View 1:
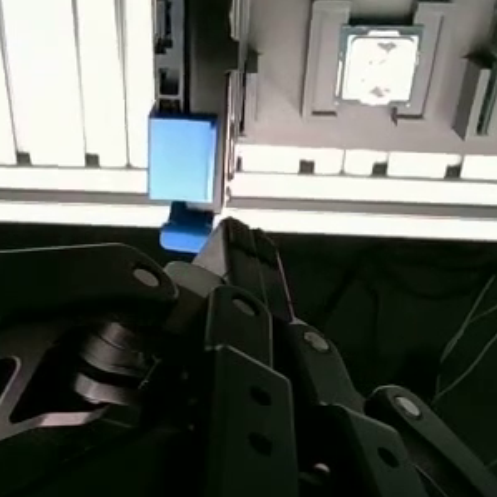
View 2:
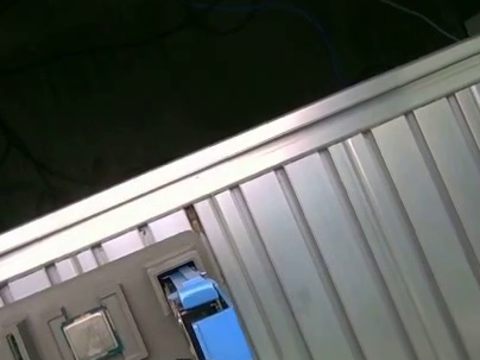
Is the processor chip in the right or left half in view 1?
right
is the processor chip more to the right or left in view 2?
left
